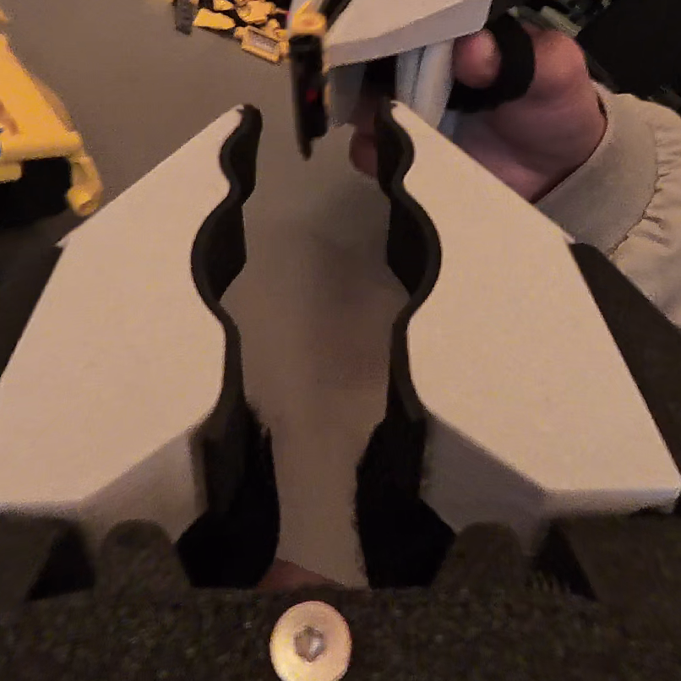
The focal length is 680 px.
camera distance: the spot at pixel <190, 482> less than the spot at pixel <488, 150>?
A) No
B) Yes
B
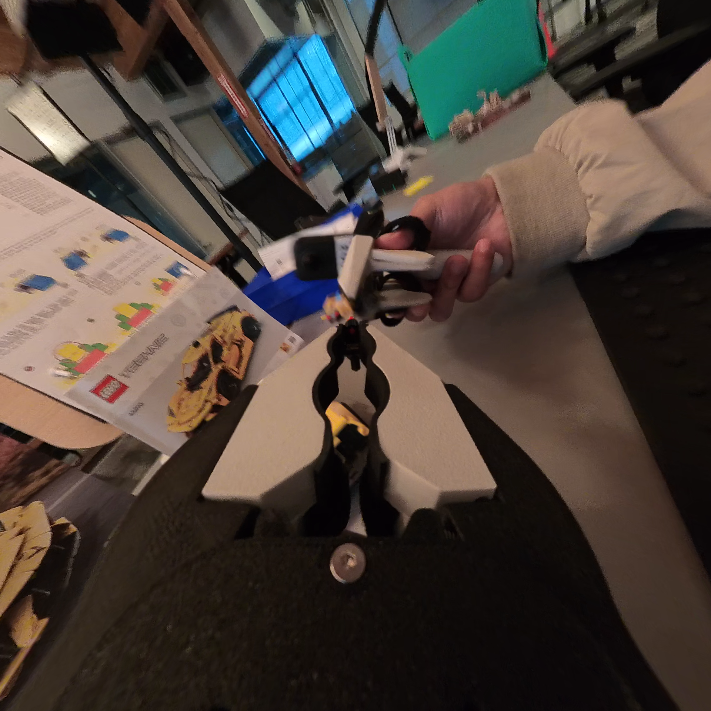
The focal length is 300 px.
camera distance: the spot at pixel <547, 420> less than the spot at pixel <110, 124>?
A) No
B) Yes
B
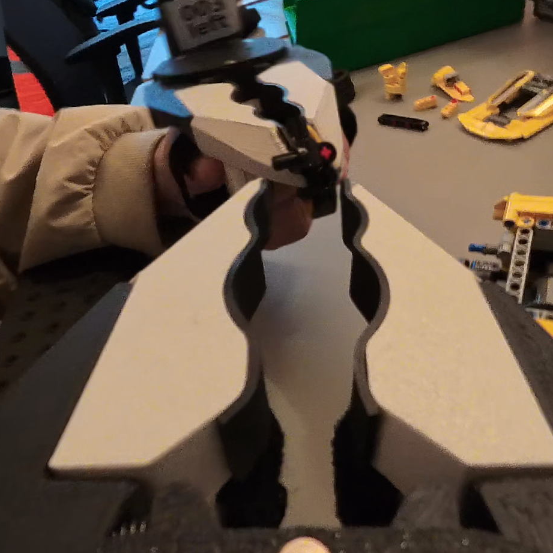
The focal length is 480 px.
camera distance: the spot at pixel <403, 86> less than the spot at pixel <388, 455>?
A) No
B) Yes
A
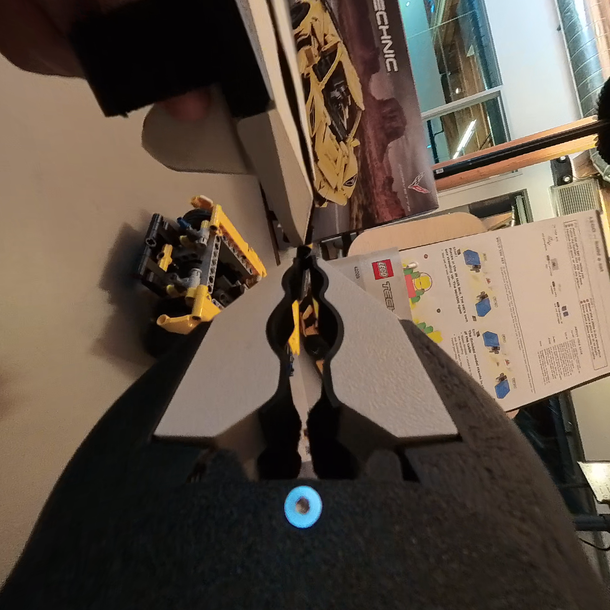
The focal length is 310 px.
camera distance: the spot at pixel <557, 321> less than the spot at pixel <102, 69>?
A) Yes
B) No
B
